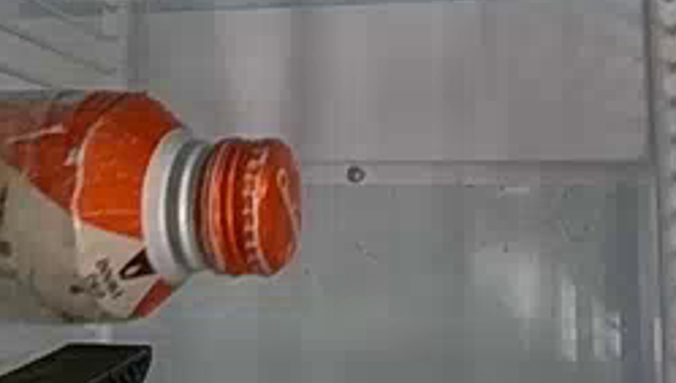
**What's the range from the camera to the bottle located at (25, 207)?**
14.1 cm.

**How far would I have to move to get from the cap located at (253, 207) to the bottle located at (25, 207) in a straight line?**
5.3 cm.

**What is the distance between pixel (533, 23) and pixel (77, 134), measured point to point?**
23.0 cm.

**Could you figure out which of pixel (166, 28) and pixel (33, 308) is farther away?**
Pixel (166, 28).

